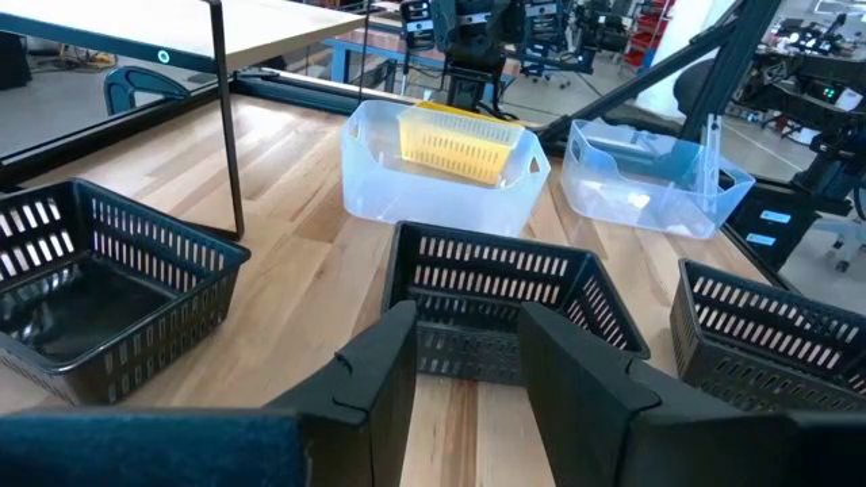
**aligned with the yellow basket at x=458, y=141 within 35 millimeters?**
Yes

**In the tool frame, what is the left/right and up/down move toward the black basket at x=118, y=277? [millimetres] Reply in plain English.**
It's 231 millimeters left and 67 millimeters down.

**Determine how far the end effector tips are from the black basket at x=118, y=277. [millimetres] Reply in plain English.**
I estimate 299 millimeters.

